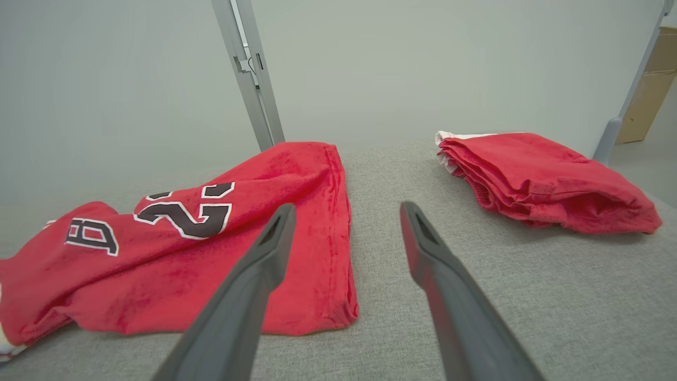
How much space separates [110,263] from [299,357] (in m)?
0.170

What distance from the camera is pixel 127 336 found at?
0.625ft

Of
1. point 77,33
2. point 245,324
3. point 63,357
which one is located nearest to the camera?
point 245,324

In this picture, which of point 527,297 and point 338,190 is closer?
point 527,297

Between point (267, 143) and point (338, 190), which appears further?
point (267, 143)

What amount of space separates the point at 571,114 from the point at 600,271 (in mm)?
719

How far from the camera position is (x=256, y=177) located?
0.308m

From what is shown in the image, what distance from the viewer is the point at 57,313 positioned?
0.609ft

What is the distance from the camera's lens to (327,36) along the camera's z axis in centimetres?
58.4

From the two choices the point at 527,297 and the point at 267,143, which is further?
the point at 267,143

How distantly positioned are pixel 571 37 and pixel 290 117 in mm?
710

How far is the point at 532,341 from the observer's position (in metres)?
0.162

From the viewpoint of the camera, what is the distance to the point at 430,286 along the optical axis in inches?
3.02

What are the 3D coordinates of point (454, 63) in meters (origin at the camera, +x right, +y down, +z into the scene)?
(0.280, -0.304, 0.622)

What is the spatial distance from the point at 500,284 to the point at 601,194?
11.6 cm

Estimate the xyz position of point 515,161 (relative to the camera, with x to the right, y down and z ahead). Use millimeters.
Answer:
(170, -27, 247)

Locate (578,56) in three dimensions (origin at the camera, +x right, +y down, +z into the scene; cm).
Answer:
(59.5, -33.0, 61.5)

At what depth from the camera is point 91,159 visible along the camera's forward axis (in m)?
0.728

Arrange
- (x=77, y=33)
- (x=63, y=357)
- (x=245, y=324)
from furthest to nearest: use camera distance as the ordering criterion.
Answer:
(x=77, y=33)
(x=63, y=357)
(x=245, y=324)

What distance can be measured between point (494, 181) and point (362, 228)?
0.128m

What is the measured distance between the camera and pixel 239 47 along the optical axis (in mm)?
591

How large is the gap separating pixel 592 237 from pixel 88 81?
3.208ft

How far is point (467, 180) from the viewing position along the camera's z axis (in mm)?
281
